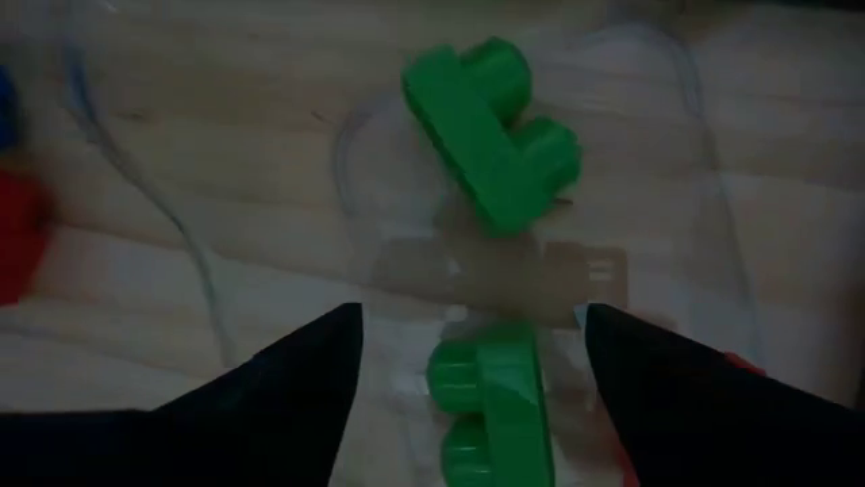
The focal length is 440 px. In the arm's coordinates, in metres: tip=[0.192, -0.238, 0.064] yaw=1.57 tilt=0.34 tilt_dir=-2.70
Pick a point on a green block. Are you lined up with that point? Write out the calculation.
Green block: pixel (466, 92)
Spot straight below the gripper: (489, 281)
Error right in the image ~ -0.006 m
Error up in the image ~ 0.068 m
Image right, in the arm's axes = (cos(yaw), sin(yaw)) = (cos(1.57), sin(1.57)) = (0.001, 1.000)
Image up, in the arm's axes = (-sin(yaw), cos(yaw)) = (-1.000, 0.001)
Move = error right * image right + error up * image up = -0.006 * (0.001, 1.000) + 0.068 * (-1.000, 0.001) = (-0.068, -0.006) m
Goal = tip + move = (0.192, -0.238) + (-0.068, -0.006) = (0.124, -0.244) m
Distance to move = sqrt((-0.068)**2 + (-0.006)**2) = 0.068 m
Lined up (within 0.02 m)? 0.068 >= 0.02, so no
